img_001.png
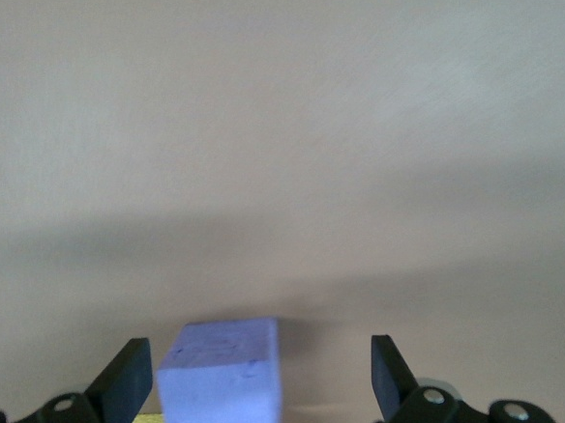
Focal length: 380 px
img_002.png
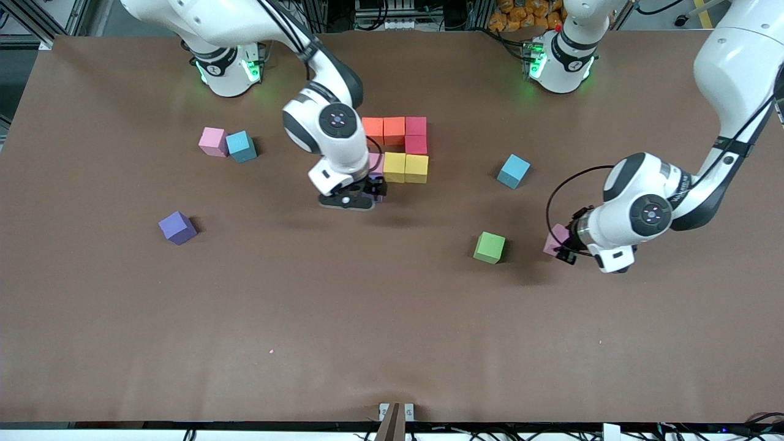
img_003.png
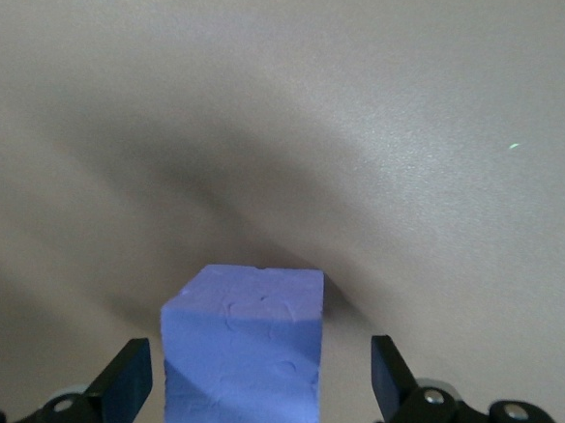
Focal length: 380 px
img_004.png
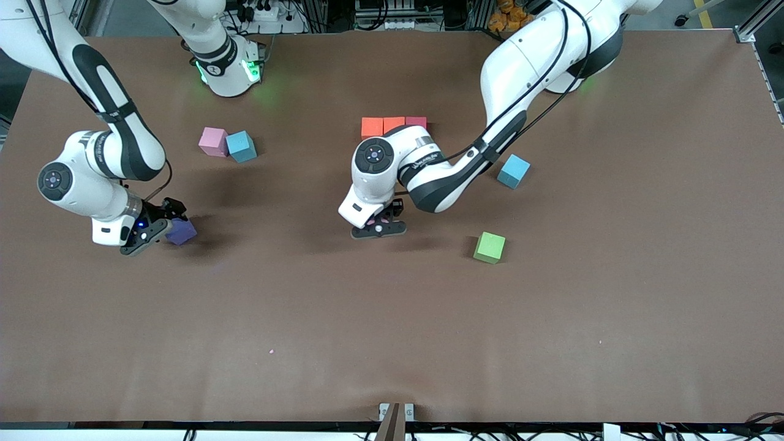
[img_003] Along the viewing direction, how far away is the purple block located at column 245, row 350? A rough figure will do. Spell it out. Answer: Thirteen centimetres.
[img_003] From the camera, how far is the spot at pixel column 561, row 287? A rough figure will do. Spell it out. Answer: Seventeen centimetres.
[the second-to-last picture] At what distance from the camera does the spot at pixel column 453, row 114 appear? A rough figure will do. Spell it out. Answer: Seventeen centimetres.
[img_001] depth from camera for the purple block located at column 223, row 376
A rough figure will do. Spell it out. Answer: Nineteen centimetres.
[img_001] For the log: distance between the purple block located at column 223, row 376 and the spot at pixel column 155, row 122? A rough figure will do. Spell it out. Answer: Sixteen centimetres.
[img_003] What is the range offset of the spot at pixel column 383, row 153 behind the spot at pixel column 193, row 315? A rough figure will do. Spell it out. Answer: Four centimetres.
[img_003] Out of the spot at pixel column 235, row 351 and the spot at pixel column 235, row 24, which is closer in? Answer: The spot at pixel column 235, row 351.
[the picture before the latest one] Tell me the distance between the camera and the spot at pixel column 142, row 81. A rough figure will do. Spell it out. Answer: Eighteen centimetres.
